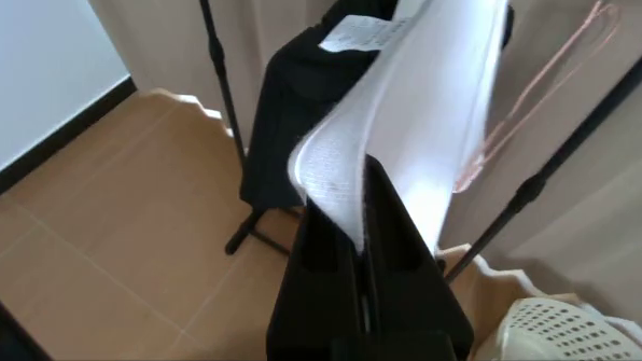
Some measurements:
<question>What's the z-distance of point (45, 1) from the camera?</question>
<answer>The camera is 141.5 centimeters from point (45, 1).</answer>
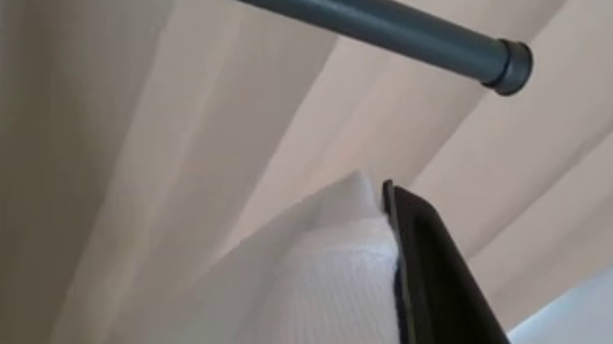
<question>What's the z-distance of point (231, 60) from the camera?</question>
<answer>The camera is 60.4 centimeters from point (231, 60).</answer>
